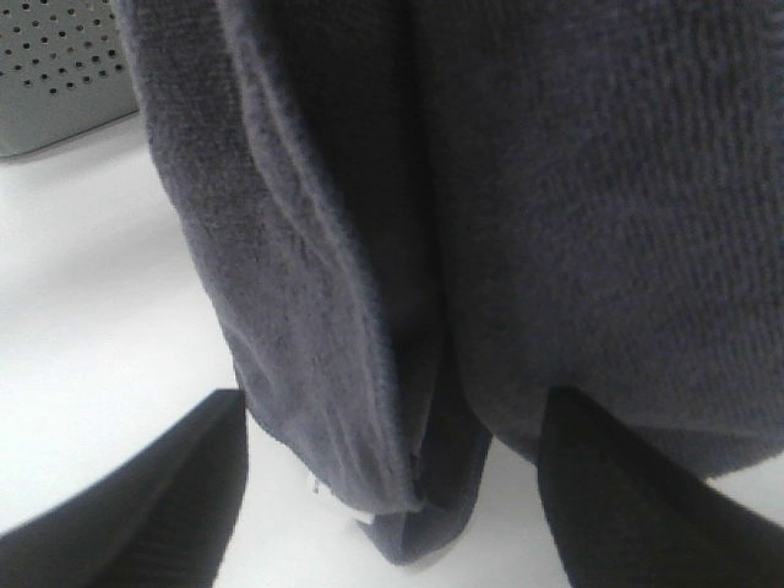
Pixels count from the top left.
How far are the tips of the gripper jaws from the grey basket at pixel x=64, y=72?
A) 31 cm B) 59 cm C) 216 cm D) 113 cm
A)
